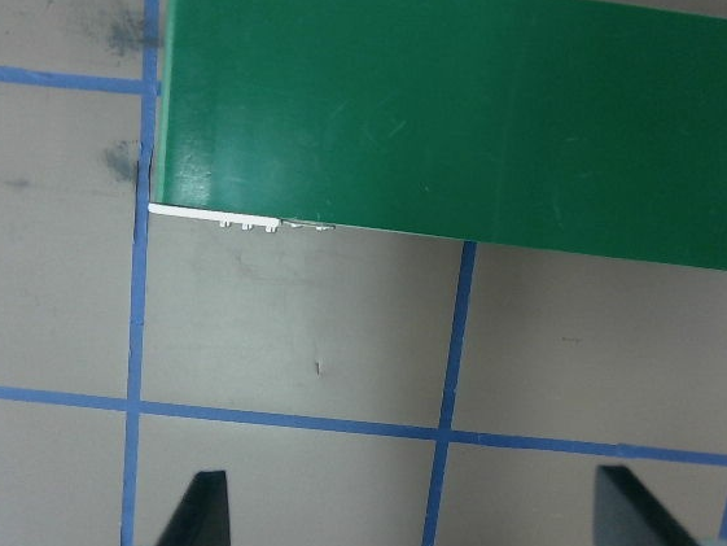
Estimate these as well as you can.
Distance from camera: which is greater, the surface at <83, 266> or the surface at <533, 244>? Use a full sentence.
Of the surface at <83, 266> and the surface at <533, 244>, the more distant from the viewpoint is the surface at <83, 266>.
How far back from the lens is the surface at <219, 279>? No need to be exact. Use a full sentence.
Measured from the camera, the surface at <219, 279> is 0.44 meters away.
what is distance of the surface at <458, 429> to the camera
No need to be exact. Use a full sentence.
The surface at <458, 429> lies at roughly 0.47 meters from the camera.
